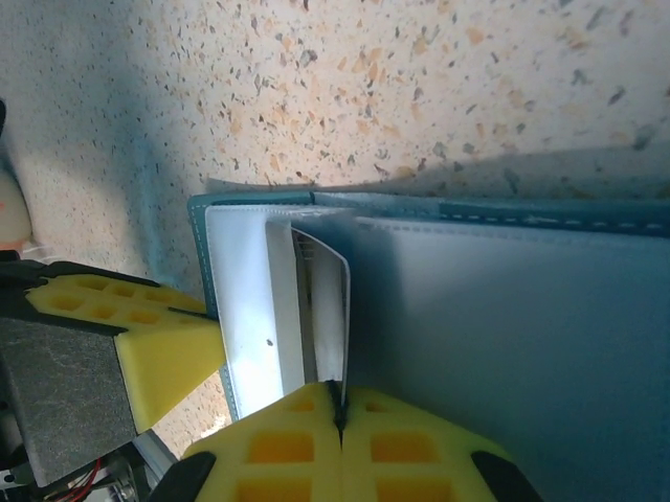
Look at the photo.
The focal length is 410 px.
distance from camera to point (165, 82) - 14.7 centimetres
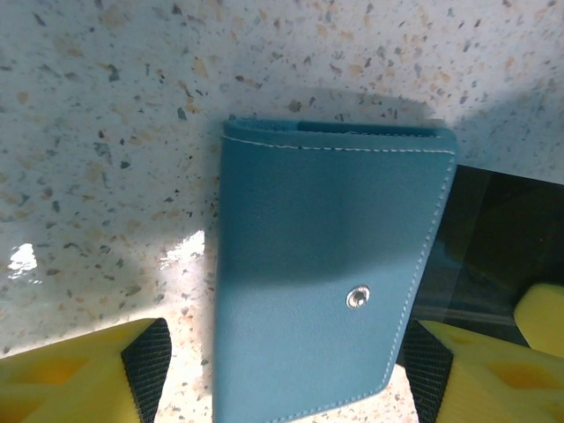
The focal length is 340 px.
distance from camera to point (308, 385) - 12.3 centimetres
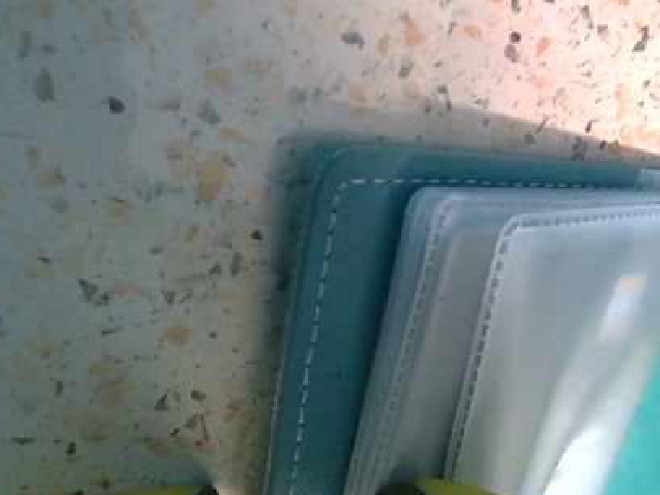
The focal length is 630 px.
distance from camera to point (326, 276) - 7.9 centimetres
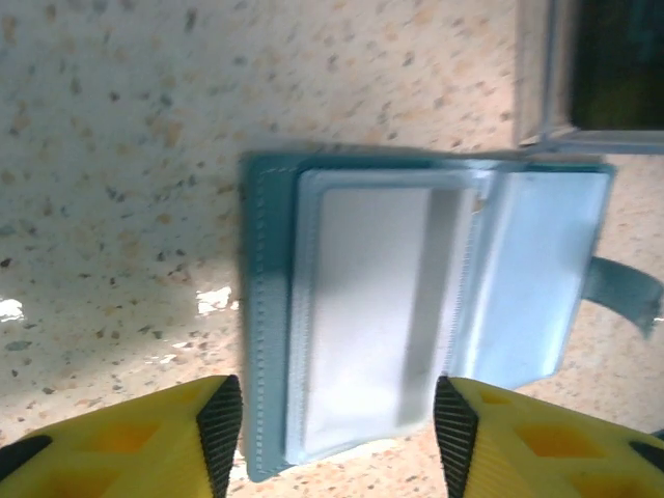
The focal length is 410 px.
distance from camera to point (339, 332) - 12.0 centimetres
